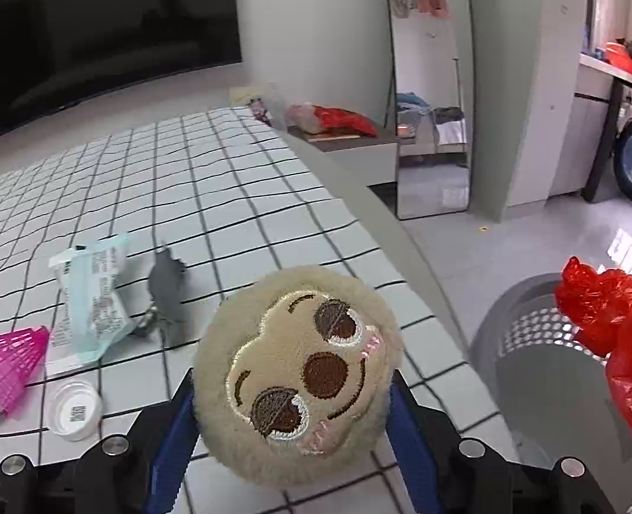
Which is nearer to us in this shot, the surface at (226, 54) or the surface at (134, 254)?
the surface at (134, 254)

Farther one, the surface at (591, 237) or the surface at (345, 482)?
the surface at (591, 237)

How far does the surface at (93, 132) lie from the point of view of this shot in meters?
1.176m

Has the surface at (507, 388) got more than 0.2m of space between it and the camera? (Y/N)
Y

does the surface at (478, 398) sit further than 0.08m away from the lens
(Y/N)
Y

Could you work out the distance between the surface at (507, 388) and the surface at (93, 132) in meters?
1.505m

